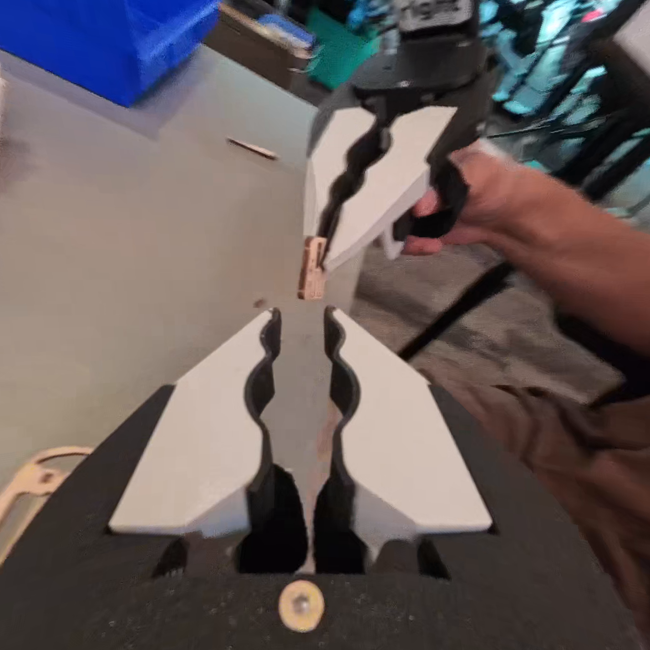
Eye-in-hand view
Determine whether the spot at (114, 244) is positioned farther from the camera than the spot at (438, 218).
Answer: yep
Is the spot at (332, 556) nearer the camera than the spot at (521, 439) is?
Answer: yep
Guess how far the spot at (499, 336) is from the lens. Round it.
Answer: 156 cm
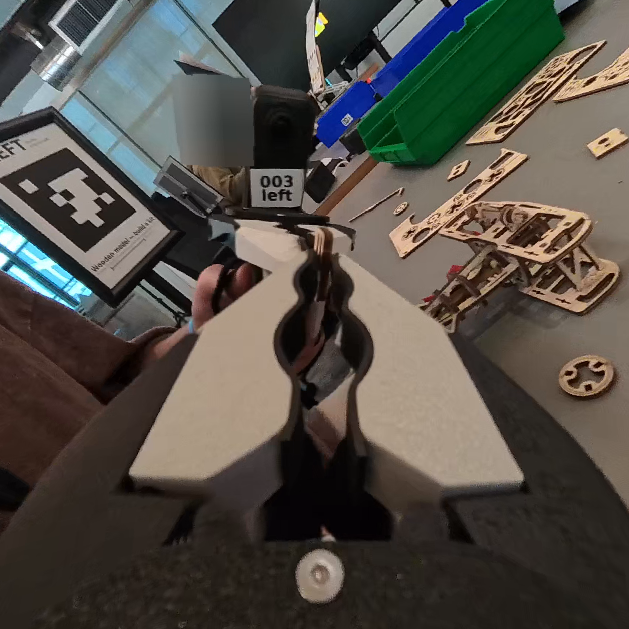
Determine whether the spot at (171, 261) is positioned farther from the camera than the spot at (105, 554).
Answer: yep
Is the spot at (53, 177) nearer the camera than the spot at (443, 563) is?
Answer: nope
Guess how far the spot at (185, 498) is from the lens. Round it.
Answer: 6 cm
